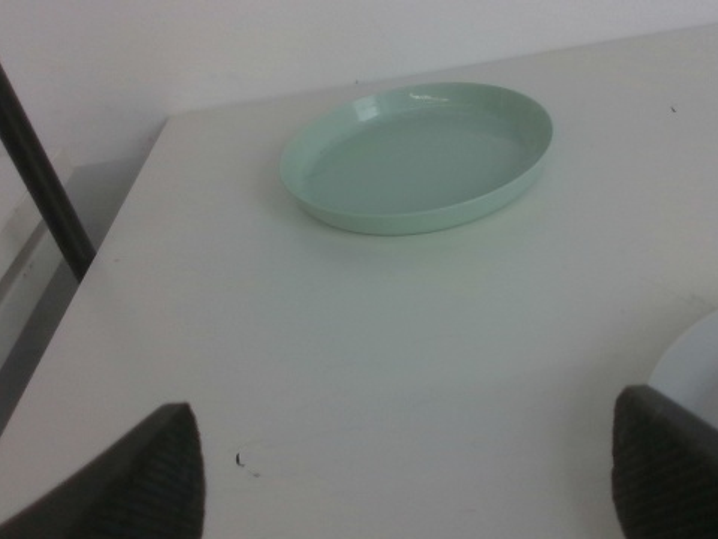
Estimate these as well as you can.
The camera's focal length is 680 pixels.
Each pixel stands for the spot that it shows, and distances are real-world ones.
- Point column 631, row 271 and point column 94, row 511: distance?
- 32.2 cm
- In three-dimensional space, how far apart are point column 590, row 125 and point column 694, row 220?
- 14.1 cm
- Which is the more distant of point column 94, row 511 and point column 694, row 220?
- Point column 694, row 220
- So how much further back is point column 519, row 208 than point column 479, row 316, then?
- 7.3 cm
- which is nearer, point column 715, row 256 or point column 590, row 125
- Point column 715, row 256
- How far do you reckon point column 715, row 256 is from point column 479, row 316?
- 12.8 cm
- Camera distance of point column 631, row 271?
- 35.2 cm
